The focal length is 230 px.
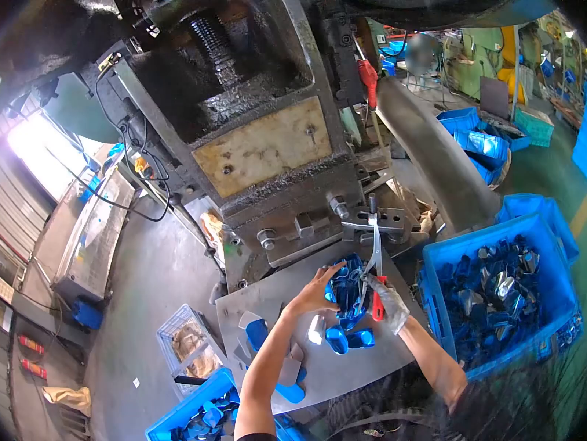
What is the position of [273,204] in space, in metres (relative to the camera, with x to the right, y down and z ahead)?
(-0.033, -0.027, 0.386)

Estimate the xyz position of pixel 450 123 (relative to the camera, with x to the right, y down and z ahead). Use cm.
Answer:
(148.3, -93.5, 161.9)

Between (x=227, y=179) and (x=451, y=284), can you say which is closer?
(x=227, y=179)

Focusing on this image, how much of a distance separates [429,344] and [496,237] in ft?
1.35

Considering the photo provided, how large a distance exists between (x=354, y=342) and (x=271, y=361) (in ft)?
0.61

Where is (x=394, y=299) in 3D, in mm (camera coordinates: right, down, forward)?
(188, 144, 373)

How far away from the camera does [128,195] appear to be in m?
3.15

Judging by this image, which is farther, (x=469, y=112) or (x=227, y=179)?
(x=469, y=112)

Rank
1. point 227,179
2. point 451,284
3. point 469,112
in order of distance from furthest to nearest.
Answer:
point 469,112 > point 451,284 > point 227,179

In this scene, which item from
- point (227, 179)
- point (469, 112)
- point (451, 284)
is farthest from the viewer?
point (469, 112)

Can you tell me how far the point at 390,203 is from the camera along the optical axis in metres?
0.61

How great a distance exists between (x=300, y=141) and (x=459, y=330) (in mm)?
569

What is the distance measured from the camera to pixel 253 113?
28.6 centimetres

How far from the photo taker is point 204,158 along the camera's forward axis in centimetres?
30.6

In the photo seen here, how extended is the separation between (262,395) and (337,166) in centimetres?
41.2

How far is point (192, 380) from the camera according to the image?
639 millimetres

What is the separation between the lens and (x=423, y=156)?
4.370ft

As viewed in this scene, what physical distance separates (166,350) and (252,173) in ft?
5.31

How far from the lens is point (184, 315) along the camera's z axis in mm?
1457

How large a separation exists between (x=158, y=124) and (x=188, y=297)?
1816 mm

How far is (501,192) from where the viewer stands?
1209mm

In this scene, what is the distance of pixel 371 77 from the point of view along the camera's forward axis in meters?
0.37
